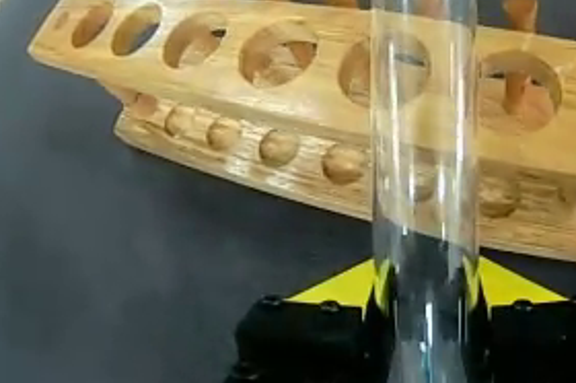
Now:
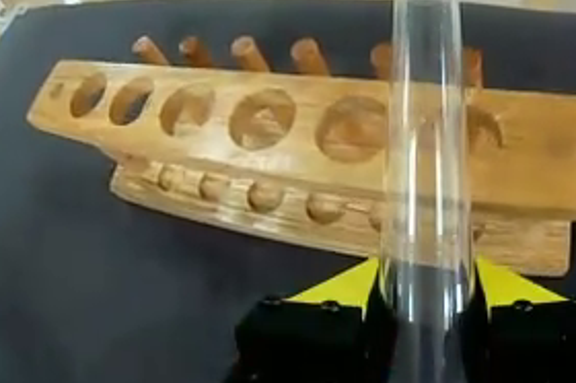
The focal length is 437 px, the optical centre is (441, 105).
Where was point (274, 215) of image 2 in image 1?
[287, 170]
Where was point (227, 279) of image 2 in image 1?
[229, 235]
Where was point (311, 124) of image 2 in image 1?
[334, 62]
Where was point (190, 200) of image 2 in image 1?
[196, 148]
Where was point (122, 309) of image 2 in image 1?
[116, 260]
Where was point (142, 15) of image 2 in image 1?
out of view
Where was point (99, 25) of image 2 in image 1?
out of view
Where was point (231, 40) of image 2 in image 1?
out of view
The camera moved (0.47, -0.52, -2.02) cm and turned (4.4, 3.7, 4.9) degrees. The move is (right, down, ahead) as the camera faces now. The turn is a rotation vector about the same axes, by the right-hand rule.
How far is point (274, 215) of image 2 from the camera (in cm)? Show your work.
In image 1: (287, 170)
Lens distortion: too large to triangulate
Estimated depth ≈ 17.8 cm
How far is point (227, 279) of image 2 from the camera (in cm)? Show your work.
In image 1: (229, 235)
Lens distortion: too large to triangulate
Estimated depth ≈ 17.5 cm
